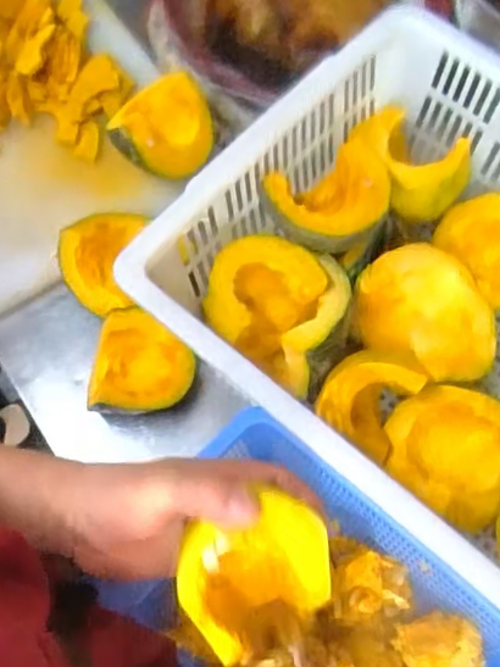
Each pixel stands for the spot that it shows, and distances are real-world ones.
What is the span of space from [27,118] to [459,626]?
24.92 inches

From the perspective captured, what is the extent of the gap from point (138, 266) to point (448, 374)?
0.910 ft

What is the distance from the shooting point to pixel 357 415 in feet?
1.958

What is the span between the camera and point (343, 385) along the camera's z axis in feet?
1.827

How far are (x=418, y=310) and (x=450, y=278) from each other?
1.65 inches

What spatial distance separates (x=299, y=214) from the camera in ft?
1.857

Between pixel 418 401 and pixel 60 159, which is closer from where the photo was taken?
pixel 418 401

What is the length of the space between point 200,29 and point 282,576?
566 mm

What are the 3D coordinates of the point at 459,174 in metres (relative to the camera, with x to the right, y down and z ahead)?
(0.186, -0.139, 0.636)

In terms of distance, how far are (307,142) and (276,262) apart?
0.428ft

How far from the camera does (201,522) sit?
37.1 centimetres

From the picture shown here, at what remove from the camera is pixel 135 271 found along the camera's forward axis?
1.724 ft

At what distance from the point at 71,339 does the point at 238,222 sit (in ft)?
0.650

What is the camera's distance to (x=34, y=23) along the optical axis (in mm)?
786

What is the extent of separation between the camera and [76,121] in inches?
29.42

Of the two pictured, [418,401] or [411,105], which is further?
[411,105]

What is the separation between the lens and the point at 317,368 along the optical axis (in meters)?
0.557

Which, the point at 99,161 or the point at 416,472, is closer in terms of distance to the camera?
the point at 416,472

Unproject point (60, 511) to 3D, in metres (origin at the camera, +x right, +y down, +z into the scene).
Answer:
(-0.104, 0.099, 0.385)

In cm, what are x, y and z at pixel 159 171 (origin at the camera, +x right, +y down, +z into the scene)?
(-8.8, -15.6, 70.2)

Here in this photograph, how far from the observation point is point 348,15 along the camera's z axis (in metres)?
0.779
